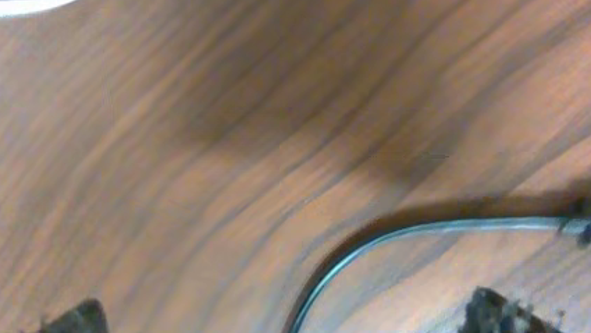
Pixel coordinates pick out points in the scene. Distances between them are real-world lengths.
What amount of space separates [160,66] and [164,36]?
1.1cm

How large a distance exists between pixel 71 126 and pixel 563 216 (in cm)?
17.5

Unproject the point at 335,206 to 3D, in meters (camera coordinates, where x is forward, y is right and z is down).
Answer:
(0.154, 0.013, 0.014)

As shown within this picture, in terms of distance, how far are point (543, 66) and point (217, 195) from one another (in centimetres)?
11.3

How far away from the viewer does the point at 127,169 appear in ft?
0.553

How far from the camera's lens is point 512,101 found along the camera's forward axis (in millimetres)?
142

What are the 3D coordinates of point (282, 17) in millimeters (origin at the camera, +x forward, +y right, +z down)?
(156, -4, -51)

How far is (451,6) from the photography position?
14.5 centimetres

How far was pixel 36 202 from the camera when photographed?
17.7 cm

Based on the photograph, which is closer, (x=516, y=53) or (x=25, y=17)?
(x=516, y=53)

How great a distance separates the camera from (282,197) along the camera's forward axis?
15.7 centimetres

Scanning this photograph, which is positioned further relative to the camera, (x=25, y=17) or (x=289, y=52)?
(x=25, y=17)

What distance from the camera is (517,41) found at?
0.465 ft

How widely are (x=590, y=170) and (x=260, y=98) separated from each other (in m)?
0.105

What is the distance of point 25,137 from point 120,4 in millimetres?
66

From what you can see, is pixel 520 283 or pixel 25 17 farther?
pixel 25 17

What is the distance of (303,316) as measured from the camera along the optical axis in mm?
156

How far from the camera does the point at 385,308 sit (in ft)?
0.496

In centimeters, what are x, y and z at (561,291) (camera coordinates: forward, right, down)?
(14.1, 8.2, 3.9)

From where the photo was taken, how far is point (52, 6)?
0.174 meters

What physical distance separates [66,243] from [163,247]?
4.3cm
